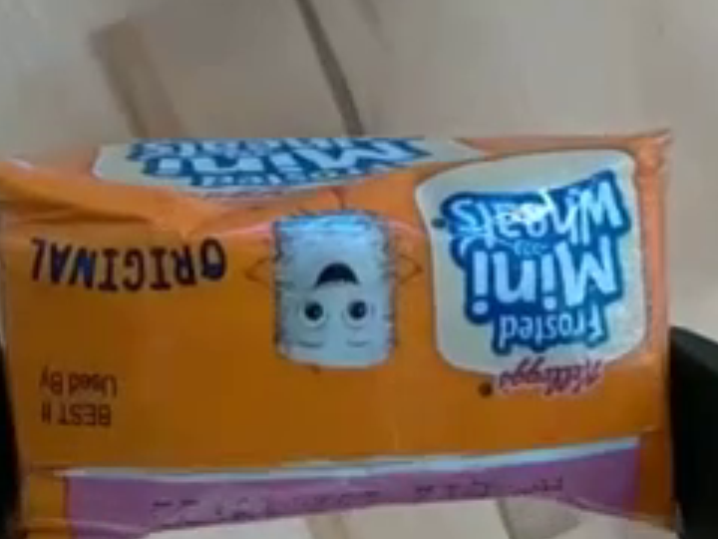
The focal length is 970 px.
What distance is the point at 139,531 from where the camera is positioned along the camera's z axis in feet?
0.296

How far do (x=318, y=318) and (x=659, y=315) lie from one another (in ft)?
0.112

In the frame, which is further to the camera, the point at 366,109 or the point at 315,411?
the point at 366,109

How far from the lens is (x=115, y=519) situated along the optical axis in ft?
0.294

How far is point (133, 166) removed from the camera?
3.57 inches

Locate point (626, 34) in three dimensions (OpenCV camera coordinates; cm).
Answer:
(5.9, -5.2, 21.9)

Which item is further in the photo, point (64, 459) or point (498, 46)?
point (498, 46)

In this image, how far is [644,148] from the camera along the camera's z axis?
0.311 feet

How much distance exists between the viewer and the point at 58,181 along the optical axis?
8.5cm

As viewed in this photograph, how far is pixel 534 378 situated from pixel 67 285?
4.4 centimetres

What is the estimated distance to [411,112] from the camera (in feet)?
0.704

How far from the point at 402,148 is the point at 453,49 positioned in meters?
0.123

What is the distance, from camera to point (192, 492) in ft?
0.294

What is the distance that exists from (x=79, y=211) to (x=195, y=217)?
0.034 ft

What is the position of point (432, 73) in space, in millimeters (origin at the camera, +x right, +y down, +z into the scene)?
(15, -43, 213)

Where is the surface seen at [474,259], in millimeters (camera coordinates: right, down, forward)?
(10, -1, 90)

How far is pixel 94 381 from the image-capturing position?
0.283 ft

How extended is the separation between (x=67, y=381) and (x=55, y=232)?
0.014m

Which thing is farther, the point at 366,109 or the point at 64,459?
the point at 366,109

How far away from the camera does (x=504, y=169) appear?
0.091 m

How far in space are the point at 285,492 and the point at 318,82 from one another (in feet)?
0.436
